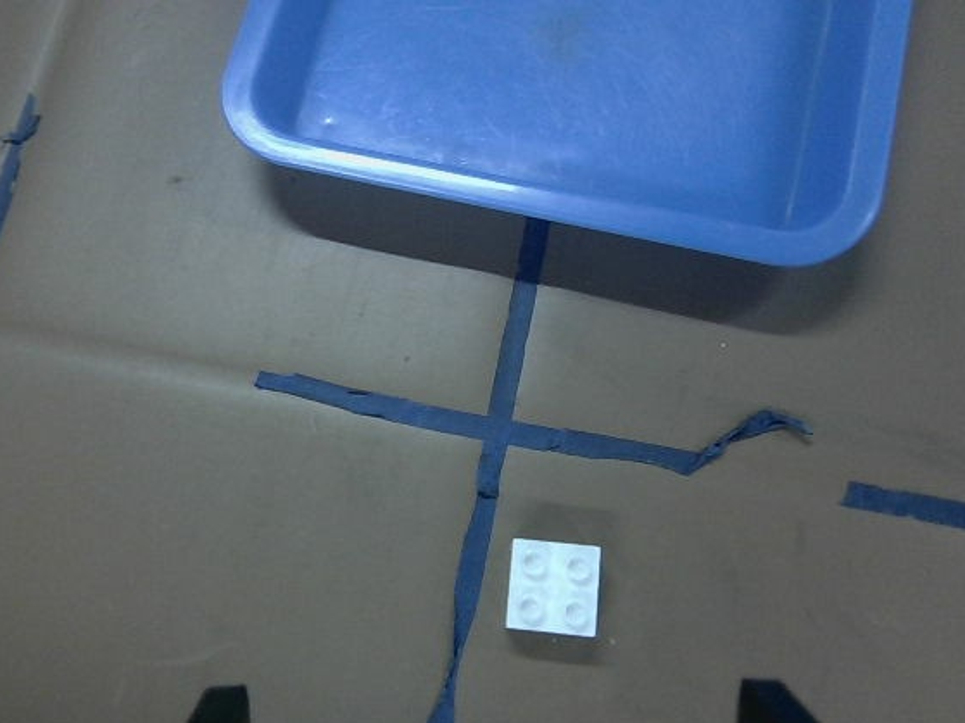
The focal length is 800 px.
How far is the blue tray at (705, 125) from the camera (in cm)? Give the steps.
Real size ≈ 25.4 cm
Opposite edges: (235, 132), (891, 132)
Size in pixels = 891 − 235 = 656 px
Distance from the camera = focal length × real size / size in pixels = 800 × 25.4 / 656 = 31.0 cm
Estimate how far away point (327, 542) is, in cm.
31.3
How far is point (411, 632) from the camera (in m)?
0.30
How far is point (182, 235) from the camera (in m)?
0.35
